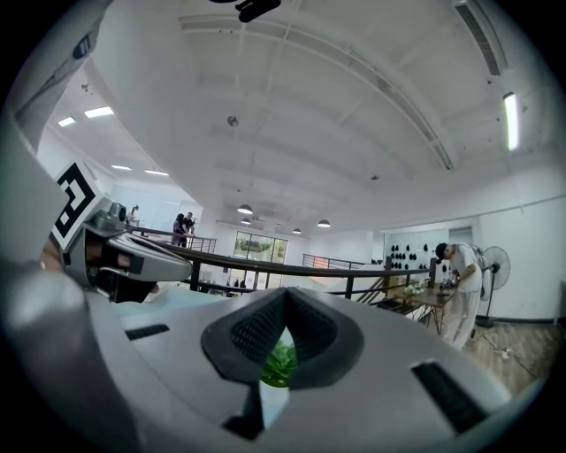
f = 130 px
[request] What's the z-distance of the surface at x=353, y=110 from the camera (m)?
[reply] Roughly 1.803m from the viewpoint.
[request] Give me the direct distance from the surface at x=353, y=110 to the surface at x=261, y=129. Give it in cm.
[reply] Somewhere around 195.0cm.
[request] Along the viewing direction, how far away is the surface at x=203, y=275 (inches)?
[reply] 223.1in, roughly.
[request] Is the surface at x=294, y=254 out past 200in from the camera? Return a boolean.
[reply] true
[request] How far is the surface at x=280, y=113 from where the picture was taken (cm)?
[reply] Close to 218.3cm.
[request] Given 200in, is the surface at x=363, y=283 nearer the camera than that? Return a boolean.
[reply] true
